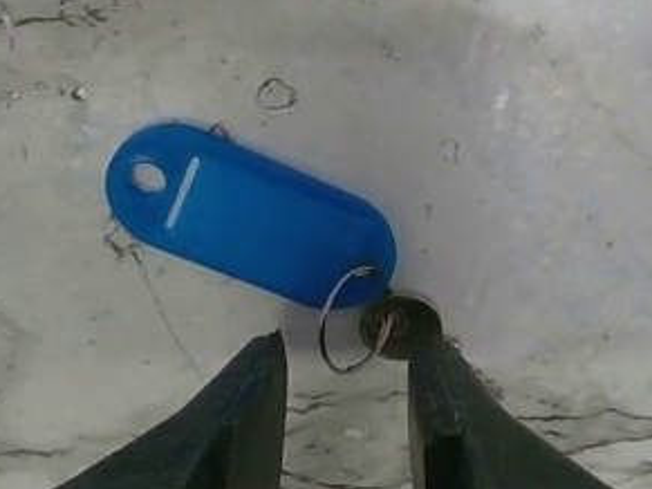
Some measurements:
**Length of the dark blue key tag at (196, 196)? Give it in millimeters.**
roughly 49 millimeters

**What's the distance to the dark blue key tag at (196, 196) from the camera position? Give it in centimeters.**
roughly 14.2 centimeters

